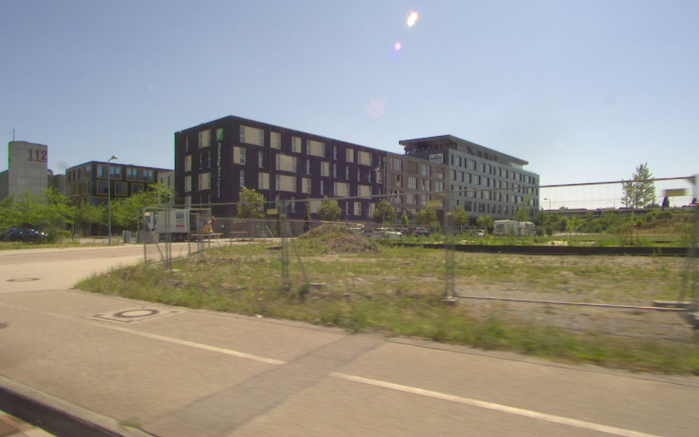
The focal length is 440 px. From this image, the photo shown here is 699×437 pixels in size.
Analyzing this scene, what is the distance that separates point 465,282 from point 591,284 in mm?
3922

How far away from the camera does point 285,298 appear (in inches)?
294

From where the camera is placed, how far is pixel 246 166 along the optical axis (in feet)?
200

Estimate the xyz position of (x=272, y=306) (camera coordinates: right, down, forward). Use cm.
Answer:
(-124, 135, 689)

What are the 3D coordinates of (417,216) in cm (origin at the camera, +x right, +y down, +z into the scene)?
(1191, -25, 7789)

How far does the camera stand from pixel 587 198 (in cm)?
692

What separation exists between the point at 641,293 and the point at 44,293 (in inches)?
499

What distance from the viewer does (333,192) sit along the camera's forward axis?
244 feet

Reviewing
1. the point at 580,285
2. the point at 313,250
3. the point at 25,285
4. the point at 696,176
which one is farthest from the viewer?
the point at 313,250

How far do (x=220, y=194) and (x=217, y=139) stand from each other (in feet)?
24.7

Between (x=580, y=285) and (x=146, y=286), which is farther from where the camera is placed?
(x=580, y=285)

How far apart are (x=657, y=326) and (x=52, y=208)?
5081 cm

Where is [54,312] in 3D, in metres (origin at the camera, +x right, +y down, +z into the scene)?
(-4.78, 1.46, 6.85)

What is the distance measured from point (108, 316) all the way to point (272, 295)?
258cm

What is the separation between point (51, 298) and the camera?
8.18 meters

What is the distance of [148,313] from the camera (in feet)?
22.5

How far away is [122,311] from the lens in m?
7.04

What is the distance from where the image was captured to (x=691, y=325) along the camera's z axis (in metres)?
6.22

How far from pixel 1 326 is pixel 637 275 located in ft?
53.6

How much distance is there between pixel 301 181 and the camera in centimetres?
6883

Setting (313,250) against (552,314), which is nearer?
(552,314)

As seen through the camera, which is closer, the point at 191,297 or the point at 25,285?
the point at 191,297

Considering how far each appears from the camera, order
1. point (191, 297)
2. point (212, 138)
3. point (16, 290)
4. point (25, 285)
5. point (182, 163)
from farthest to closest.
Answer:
point (182, 163) > point (212, 138) > point (25, 285) > point (16, 290) > point (191, 297)
